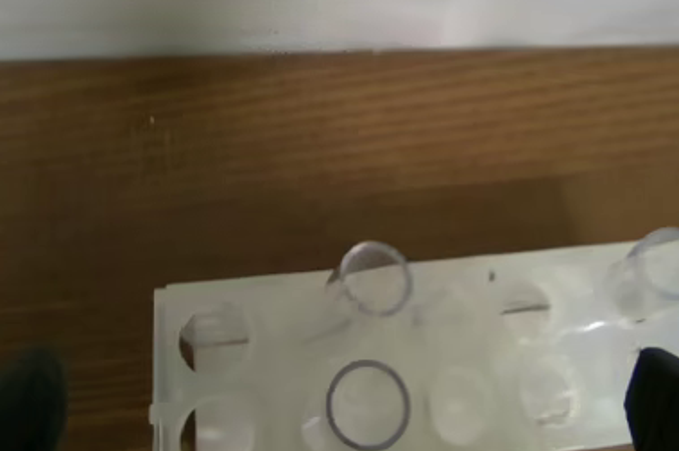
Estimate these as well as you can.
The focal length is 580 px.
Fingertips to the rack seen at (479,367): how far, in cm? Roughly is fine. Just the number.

7

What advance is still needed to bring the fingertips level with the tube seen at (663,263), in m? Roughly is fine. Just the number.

0.07

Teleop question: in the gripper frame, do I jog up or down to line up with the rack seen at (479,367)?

down

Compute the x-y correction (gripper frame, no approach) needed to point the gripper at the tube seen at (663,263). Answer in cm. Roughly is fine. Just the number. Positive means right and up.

[+9, -2]

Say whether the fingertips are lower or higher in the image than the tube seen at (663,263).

lower

